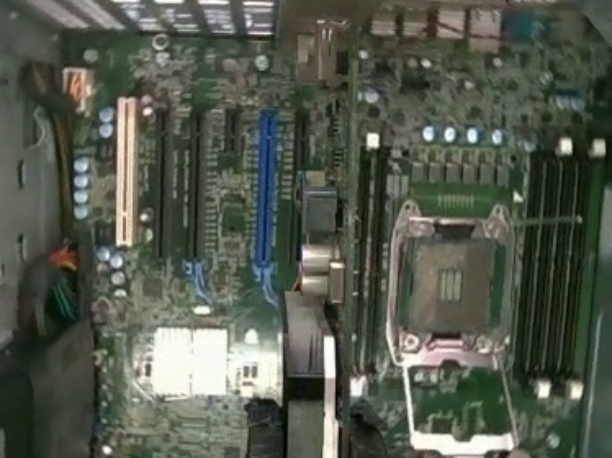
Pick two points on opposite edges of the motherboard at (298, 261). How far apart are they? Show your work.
Real span ~ 30.5 cm
Opposite edges: (94, 274), (592, 244)
Span in pixels = sqrt((592 - 94)**2 + (274 - 244)**2) = 499 px
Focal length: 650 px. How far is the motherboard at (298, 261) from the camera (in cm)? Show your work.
Distance = focal length * real span / span in pixels = 650 * 30.5 / 499 = 39.7 cm
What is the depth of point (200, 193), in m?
0.39
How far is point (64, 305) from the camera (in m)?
0.36
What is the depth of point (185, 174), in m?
0.39
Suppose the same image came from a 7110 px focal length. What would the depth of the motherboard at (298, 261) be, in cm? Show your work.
Distance = focal length * real span / span in pixels = 7110 * 30.5 / 499 = 434.6 cm
